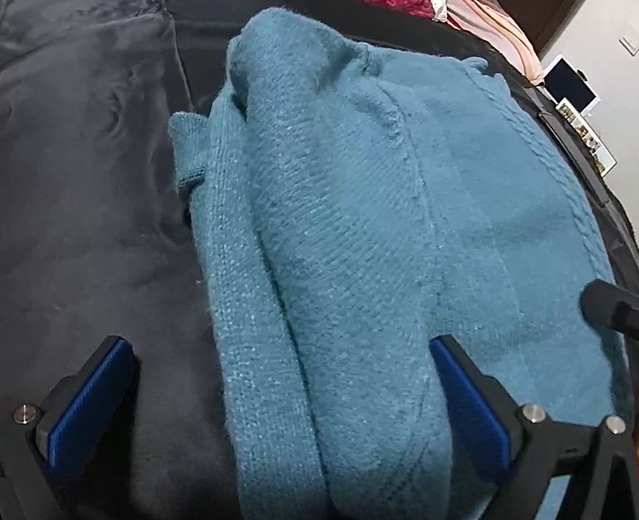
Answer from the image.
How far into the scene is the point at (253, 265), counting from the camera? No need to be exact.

The depth is 4 inches.

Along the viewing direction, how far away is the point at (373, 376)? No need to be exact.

3 inches, roughly.

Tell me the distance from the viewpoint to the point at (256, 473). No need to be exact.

Around 3 inches.

